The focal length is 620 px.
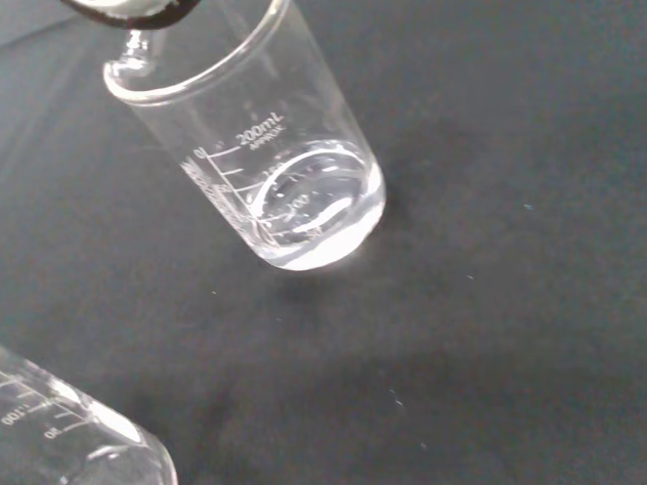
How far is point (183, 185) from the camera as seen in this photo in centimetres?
32.7

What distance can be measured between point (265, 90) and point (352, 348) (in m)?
0.094

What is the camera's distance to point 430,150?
0.873 ft

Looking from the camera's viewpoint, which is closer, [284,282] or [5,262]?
[284,282]

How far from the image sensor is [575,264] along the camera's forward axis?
206mm

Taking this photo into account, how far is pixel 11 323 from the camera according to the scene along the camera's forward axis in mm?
317

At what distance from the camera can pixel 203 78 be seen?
18.9 centimetres

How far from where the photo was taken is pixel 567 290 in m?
0.202

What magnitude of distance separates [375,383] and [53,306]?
18.2 cm

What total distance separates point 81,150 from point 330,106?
224 mm

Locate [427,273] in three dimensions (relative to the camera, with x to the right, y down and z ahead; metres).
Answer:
(0.038, 0.011, 0.228)

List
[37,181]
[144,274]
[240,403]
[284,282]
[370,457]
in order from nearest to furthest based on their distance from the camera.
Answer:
[370,457]
[240,403]
[284,282]
[144,274]
[37,181]

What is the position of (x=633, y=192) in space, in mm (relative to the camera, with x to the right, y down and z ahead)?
(105, -17, 214)

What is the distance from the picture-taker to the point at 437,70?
298 millimetres

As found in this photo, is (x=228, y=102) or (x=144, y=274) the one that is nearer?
(x=228, y=102)

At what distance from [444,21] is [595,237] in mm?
159

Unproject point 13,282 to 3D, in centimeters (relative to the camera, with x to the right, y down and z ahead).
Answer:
(-16.6, 2.2, 33.9)

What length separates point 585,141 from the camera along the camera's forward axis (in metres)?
0.236

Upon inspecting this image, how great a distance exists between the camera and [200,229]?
29.9 cm

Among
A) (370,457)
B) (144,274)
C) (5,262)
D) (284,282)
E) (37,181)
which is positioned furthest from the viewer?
(37,181)

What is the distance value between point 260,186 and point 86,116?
0.246 meters

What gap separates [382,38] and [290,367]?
0.629 ft

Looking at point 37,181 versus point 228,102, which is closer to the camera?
point 228,102
